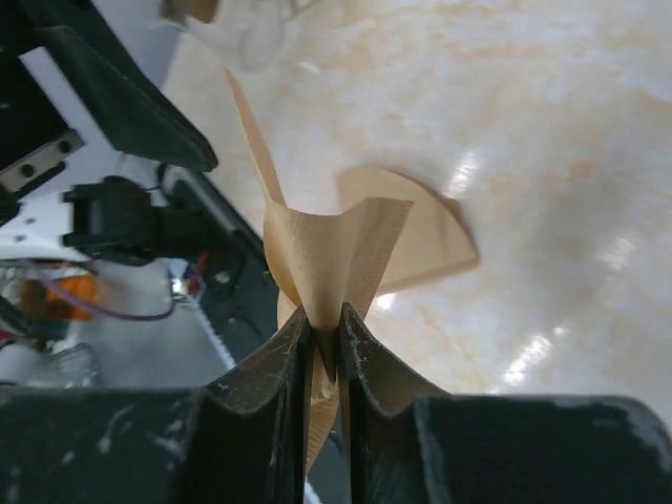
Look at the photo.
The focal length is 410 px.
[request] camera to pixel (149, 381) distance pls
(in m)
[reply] 0.599 metres
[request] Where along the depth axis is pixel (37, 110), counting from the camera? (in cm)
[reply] 18.5 centimetres
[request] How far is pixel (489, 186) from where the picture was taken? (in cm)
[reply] 29.3 centimetres
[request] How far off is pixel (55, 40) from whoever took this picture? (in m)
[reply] 0.164 metres
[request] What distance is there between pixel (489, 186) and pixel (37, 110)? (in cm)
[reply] 26.9 centimetres
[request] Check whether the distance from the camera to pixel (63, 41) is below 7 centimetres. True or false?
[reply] False
